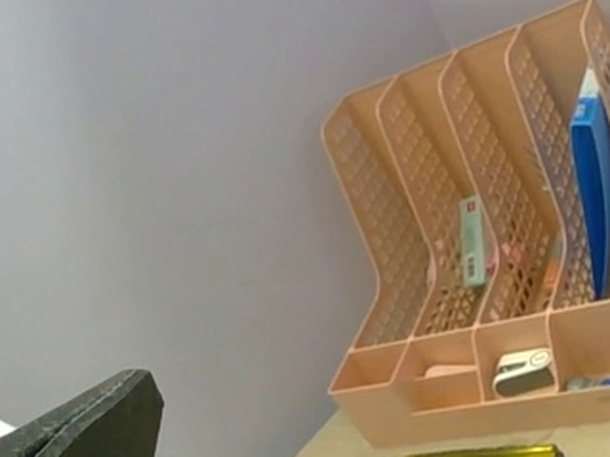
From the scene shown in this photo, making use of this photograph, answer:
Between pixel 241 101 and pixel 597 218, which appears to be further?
pixel 241 101

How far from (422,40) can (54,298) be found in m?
0.55

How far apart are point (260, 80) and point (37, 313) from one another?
0.34m

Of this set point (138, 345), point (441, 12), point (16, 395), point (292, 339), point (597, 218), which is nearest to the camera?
point (597, 218)

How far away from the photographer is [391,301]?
96.7 centimetres

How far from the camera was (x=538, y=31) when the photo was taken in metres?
0.85

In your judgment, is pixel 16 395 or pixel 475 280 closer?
pixel 16 395

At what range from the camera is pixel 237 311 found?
3.123 feet

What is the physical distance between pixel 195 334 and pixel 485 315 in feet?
1.05

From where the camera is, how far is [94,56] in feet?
2.83

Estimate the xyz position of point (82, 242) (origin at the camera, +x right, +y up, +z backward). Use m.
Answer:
(-0.219, -0.016, -0.863)

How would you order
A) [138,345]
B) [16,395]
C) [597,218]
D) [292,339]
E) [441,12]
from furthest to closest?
[441,12] → [292,339] → [138,345] → [16,395] → [597,218]

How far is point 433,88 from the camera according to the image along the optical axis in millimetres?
945

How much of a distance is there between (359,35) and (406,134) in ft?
0.45

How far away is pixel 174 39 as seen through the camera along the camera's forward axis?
0.90 meters

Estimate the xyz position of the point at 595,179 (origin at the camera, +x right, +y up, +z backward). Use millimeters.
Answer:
(274, 46, -761)

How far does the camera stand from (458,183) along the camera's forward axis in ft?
3.30

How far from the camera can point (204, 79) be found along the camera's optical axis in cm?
92.1

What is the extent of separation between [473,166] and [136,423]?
0.82m

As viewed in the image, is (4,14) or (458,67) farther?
(458,67)

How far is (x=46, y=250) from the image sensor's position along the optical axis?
2.777ft

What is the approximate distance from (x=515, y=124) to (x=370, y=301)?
28.9cm

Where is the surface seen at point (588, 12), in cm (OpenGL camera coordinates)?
(27.6, 21.0, -79.6)
